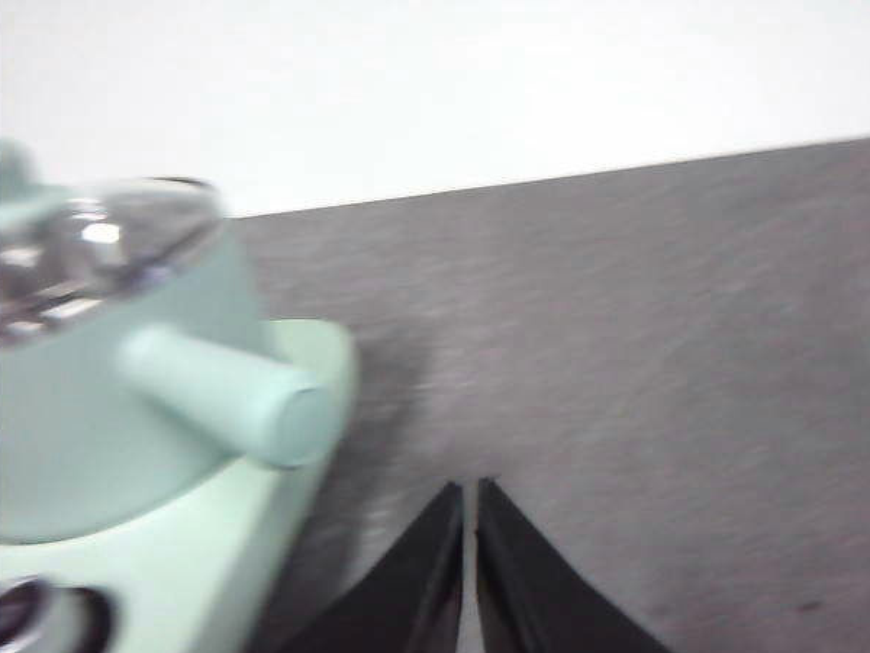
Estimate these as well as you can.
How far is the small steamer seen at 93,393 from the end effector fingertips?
The gap from the gripper tips to the small steamer seen at 93,393 is around 17.0 cm.
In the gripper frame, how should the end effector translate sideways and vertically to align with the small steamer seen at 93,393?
The sideways and vertical offset from the gripper's axis to the small steamer seen at 93,393 is 13.1 cm to the left and 2.6 cm down.
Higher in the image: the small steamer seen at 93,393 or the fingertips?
In the image, the small steamer seen at 93,393 appears higher than the fingertips.
